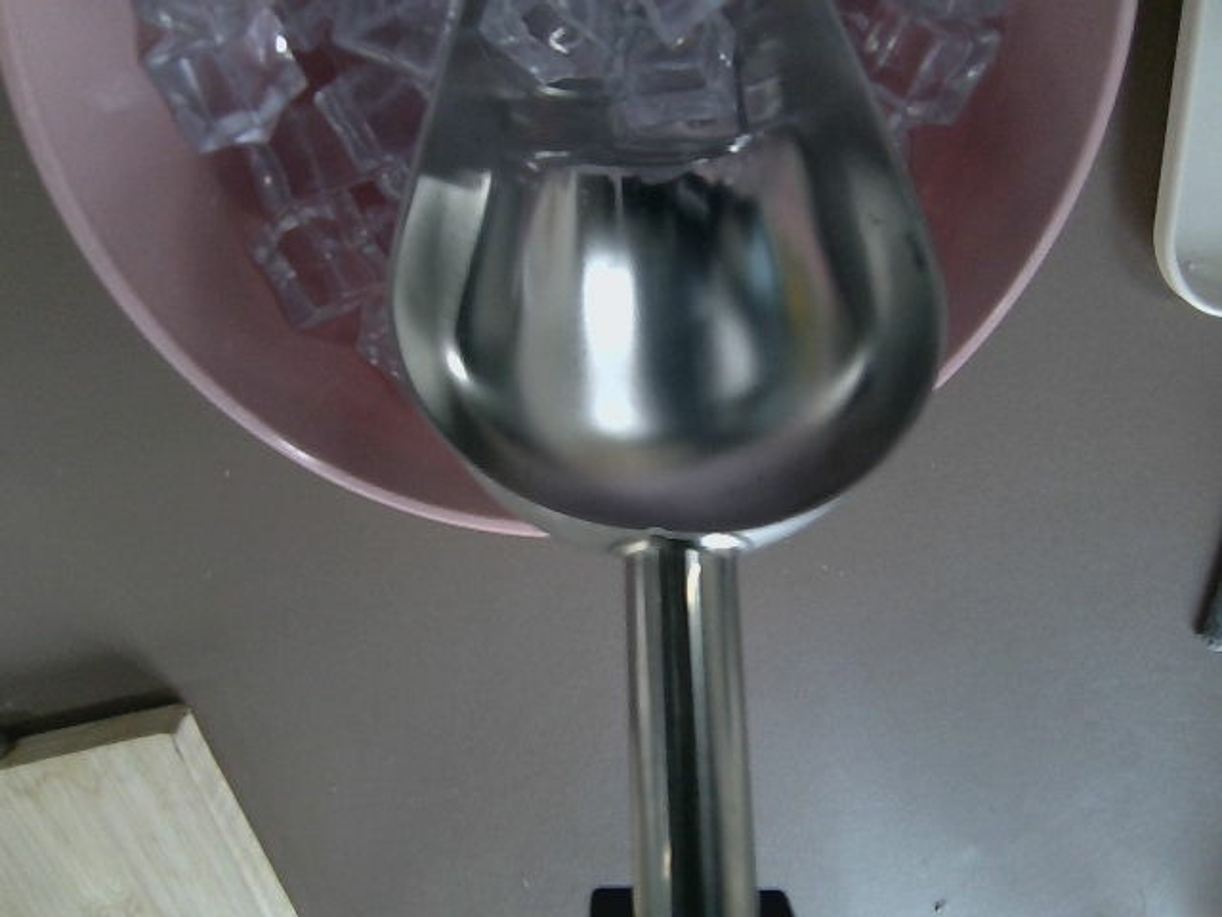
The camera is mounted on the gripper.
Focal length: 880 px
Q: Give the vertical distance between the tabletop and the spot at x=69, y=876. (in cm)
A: 1.8
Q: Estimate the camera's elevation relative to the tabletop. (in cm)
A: 26.7
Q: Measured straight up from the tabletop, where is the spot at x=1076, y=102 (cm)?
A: 8.5
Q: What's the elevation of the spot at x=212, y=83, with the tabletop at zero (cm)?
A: 5.3
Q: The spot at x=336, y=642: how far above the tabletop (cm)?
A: 0.0
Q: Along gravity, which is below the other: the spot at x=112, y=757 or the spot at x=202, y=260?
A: spot at x=112, y=757
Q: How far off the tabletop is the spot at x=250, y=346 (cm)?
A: 6.6
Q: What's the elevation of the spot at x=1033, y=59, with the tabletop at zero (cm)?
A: 7.3
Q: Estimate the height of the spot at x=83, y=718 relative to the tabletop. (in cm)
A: 0.0
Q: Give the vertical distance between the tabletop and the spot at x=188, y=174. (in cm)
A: 5.1
